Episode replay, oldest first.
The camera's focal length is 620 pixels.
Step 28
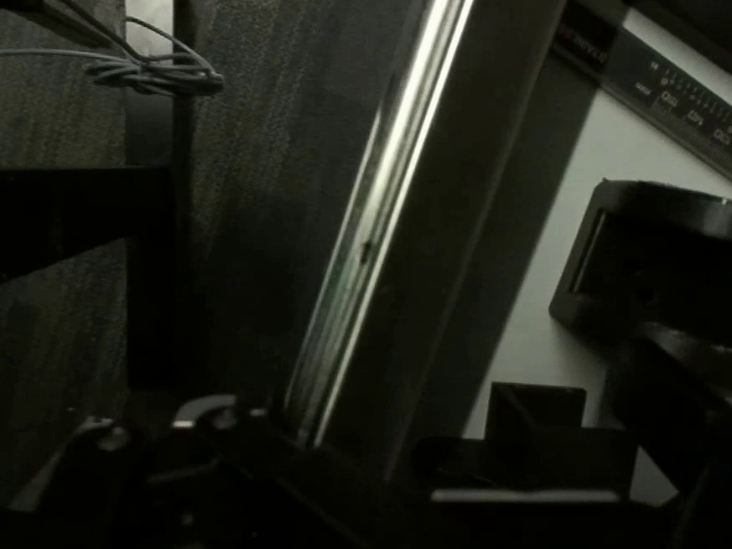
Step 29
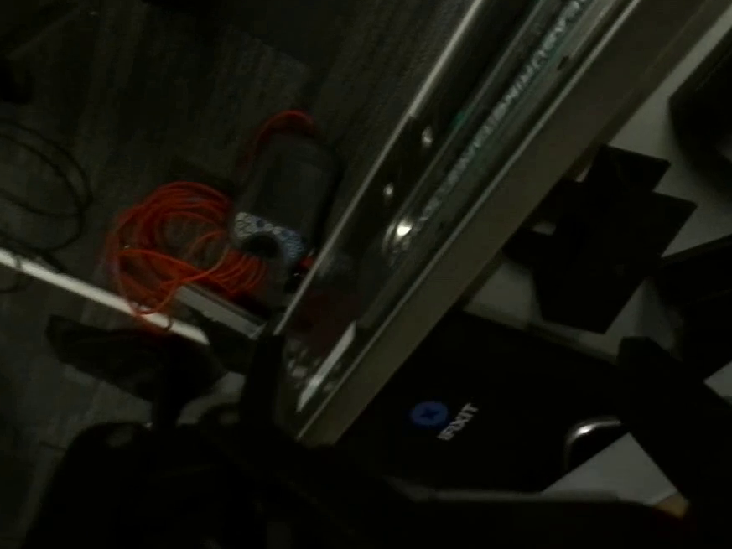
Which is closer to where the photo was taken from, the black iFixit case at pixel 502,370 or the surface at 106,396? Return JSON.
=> {"result": "black iFixit case at pixel 502,370"}
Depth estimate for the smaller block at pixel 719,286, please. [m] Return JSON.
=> {"result_m": 0.28}
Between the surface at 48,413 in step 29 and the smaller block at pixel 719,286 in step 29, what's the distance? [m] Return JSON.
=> {"result_m": 2.02}
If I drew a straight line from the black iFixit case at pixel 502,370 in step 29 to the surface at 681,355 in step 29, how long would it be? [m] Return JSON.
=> {"result_m": 0.08}
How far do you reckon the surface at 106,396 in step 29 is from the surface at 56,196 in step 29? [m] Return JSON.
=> {"result_m": 0.72}
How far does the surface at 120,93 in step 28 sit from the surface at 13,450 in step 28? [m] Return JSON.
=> {"result_m": 0.62}
